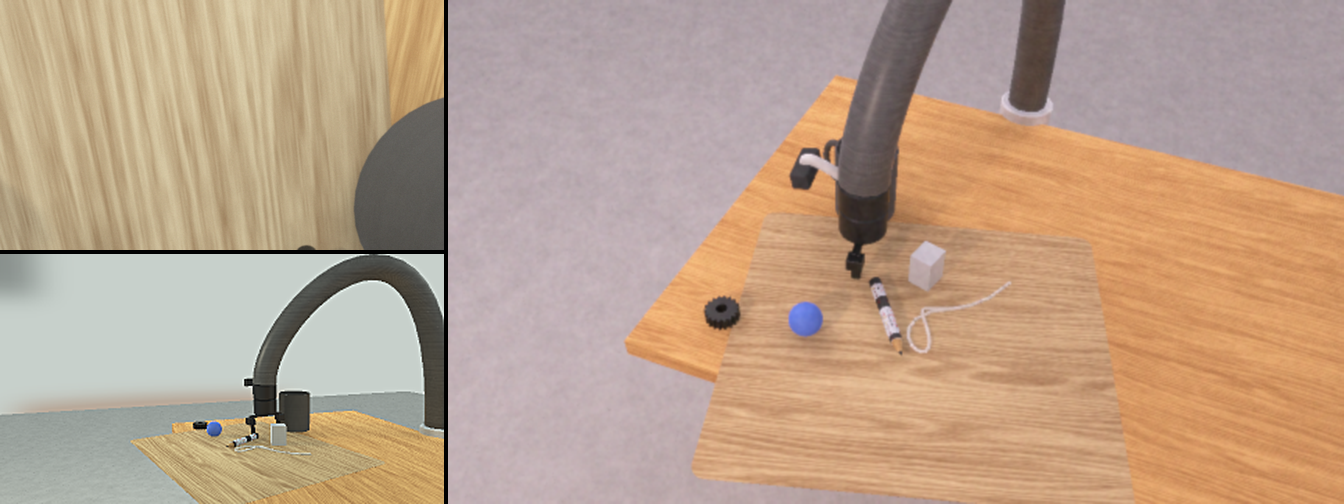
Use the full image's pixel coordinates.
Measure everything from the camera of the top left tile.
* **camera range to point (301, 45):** 12 centimeters
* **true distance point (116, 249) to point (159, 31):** 9 centimeters
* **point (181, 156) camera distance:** 13 centimeters
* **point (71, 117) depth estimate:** 13 centimeters
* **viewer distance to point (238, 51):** 12 centimeters
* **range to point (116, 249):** 14 centimeters
